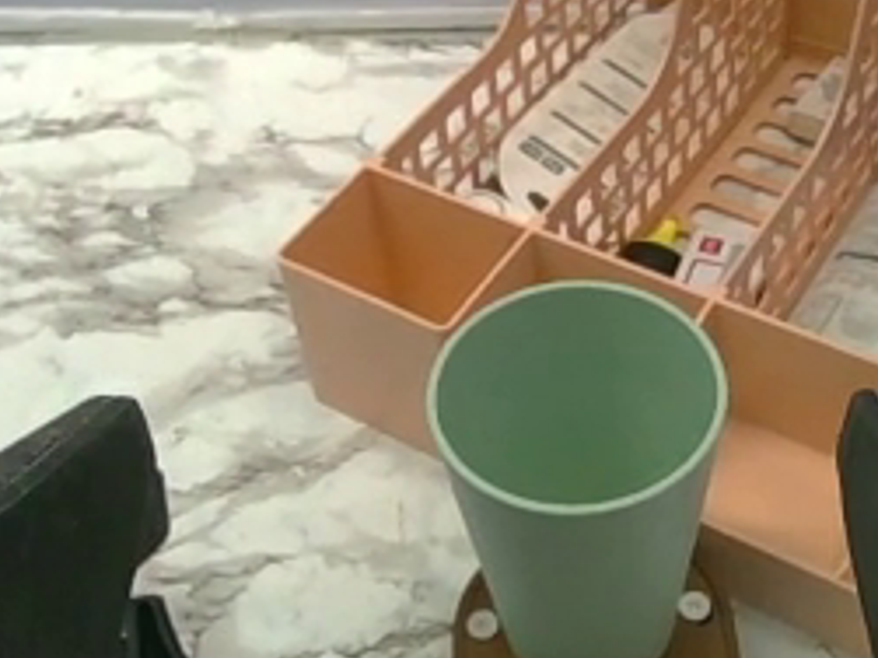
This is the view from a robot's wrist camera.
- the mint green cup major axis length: 12.8 cm
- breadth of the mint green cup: 8.0 cm
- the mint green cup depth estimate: 45.7 cm
